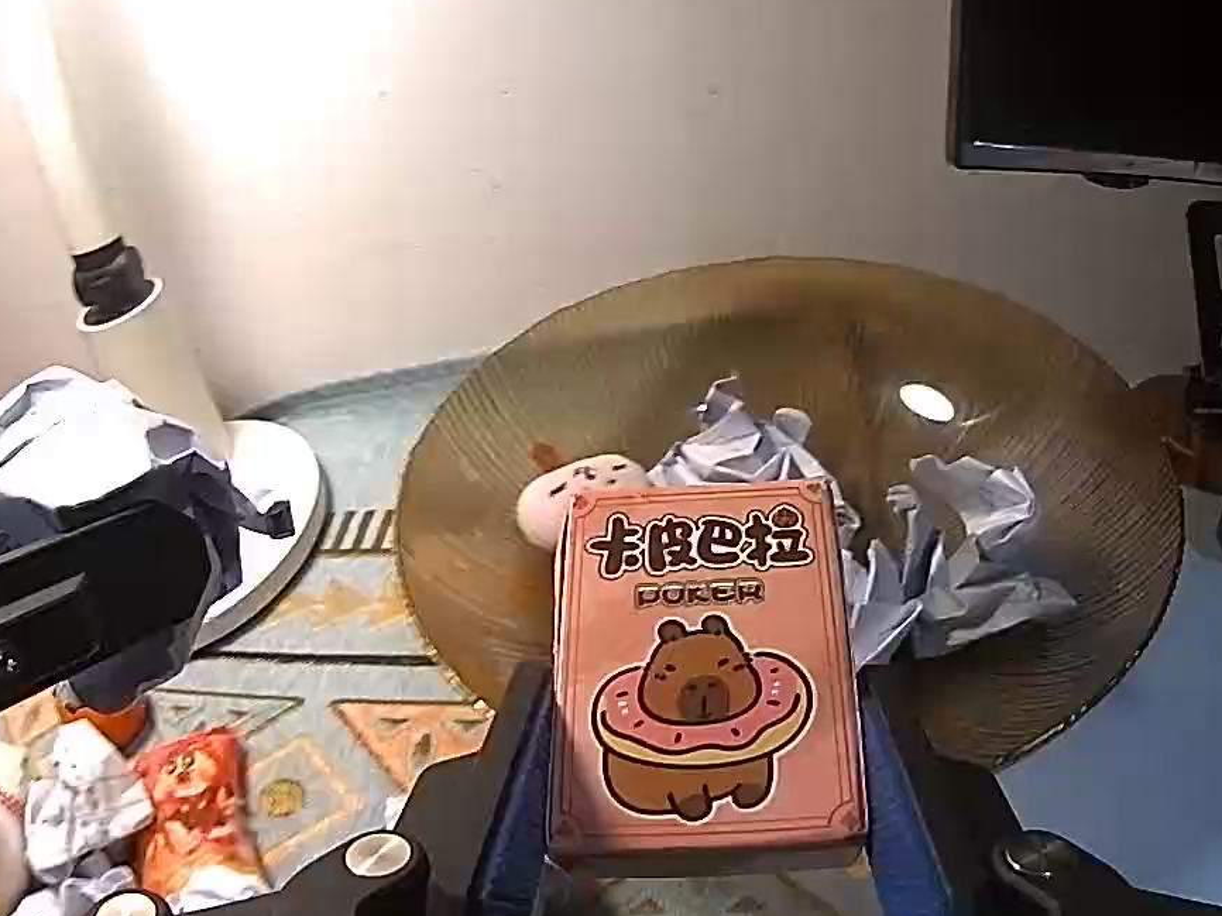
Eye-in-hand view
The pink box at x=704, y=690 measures 1.6 in across.
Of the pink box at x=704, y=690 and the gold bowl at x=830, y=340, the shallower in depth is the pink box.
